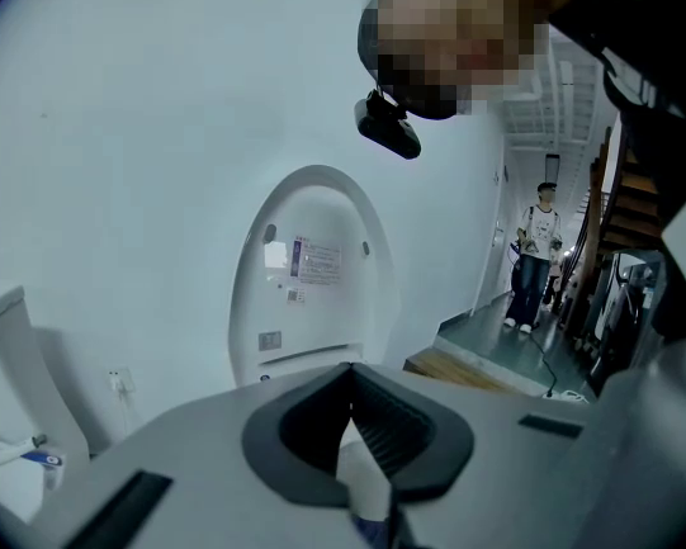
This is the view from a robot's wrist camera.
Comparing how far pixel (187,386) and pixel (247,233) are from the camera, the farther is pixel (187,386).
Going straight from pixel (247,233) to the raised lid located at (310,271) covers 16.8 cm.
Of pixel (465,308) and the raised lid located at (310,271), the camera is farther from pixel (465,308).
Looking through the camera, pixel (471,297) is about 163.9 cm away.
